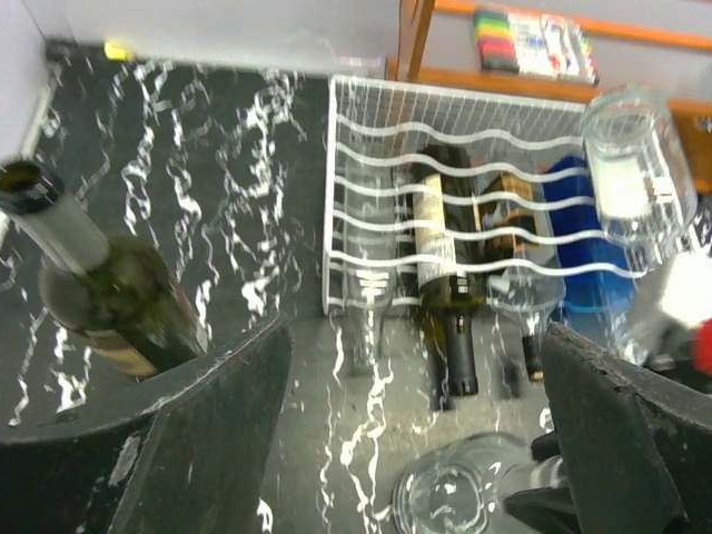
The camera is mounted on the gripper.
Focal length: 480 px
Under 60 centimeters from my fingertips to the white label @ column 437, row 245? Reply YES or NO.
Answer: YES
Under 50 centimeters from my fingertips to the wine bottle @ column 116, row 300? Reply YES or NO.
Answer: YES
